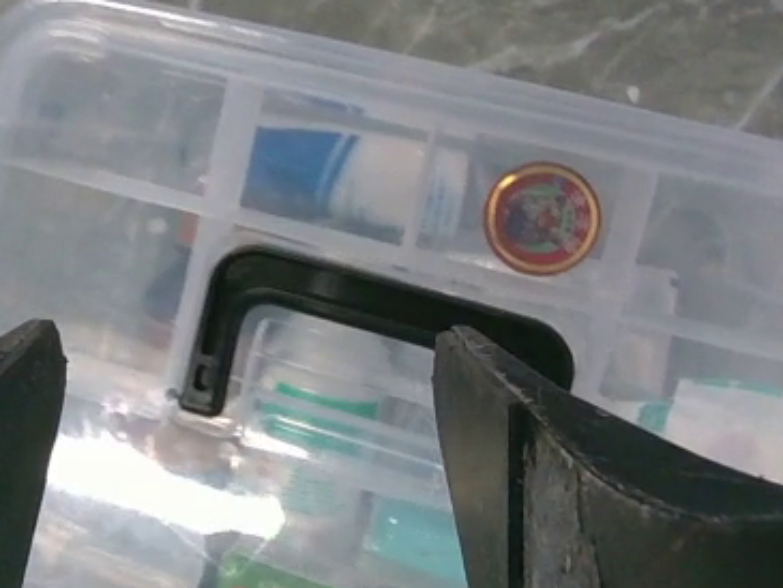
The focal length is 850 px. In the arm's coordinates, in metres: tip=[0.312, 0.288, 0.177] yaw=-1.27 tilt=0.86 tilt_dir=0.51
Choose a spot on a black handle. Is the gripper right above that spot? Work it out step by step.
Black handle: at (260, 275)
Where the gripper would land: (300, 309)
Gap right in the image ~ -0.008 m
Gap up in the image ~ 0.007 m
Image right, in the arm's axes = (cos(yaw), sin(yaw)) = (cos(-1.27), sin(-1.27)) = (0.296, -0.955)
Image up, in the arm's axes = (-sin(yaw), cos(yaw)) = (0.955, 0.296)
Move = gap right * image right + gap up * image up = -0.008 * (0.296, -0.955) + 0.007 * (0.955, 0.296) = (0.004, 0.010) m
Target = tip + move = (0.312, 0.288) + (0.004, 0.010) = (0.316, 0.298) m
Distance to move = sqrt(0.004**2 + 0.010**2) = 0.011 m
Lined up (within 0.02 m)? 0.011 < 0.02, so yes
